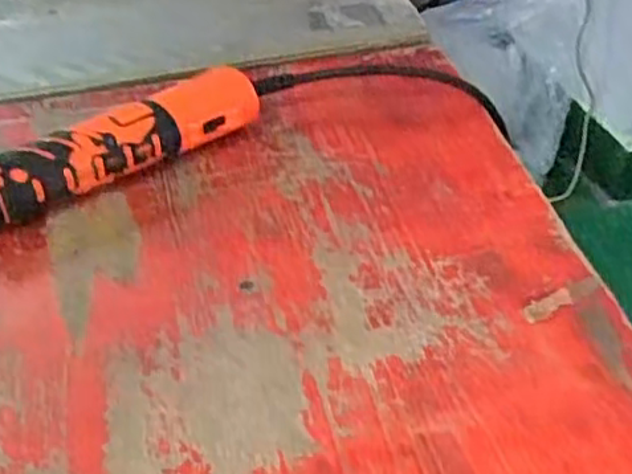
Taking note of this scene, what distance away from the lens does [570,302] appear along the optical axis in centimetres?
42.0

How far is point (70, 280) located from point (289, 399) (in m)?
0.146

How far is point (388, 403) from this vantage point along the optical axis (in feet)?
1.230

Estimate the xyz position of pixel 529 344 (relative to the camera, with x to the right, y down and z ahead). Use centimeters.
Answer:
(10.1, 5.1, 39.7)

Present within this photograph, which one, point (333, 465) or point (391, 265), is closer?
point (333, 465)

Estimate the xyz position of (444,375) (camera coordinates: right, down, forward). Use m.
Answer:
(0.060, 0.064, 0.385)

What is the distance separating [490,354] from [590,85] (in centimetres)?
138.9

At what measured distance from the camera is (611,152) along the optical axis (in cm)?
163.8

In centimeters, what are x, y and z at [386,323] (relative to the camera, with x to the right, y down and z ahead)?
(3.5, 4.3, 41.2)

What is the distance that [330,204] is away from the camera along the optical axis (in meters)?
0.485

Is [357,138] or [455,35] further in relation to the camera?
[455,35]

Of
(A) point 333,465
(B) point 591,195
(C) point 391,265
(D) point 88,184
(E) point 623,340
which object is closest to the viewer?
(A) point 333,465

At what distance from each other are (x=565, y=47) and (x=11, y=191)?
4.508ft

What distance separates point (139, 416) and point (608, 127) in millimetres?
1464

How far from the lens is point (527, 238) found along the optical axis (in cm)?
45.7

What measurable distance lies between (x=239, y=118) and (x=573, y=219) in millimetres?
1241

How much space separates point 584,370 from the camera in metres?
0.383

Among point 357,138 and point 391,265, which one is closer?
point 391,265

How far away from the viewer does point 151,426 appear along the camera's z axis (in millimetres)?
367

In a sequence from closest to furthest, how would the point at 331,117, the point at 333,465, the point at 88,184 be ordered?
the point at 333,465, the point at 88,184, the point at 331,117

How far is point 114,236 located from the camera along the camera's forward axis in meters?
0.471

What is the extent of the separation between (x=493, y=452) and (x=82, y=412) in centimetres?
18.5

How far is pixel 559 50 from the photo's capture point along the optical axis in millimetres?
1622
